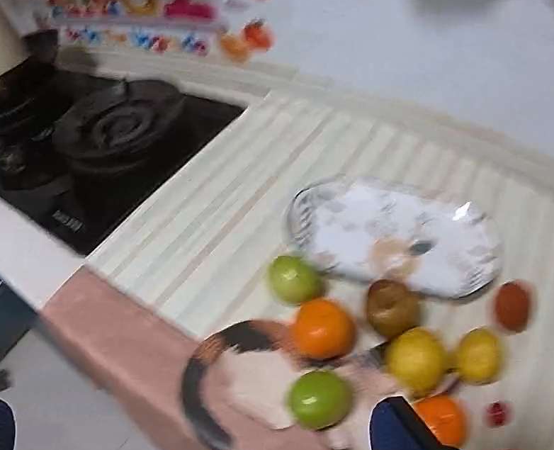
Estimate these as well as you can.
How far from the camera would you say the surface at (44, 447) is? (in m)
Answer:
1.083 m.
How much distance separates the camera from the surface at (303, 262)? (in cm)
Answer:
48.4 cm.
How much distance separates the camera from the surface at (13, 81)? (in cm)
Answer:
79.1 cm.
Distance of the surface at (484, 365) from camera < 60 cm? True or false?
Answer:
True.
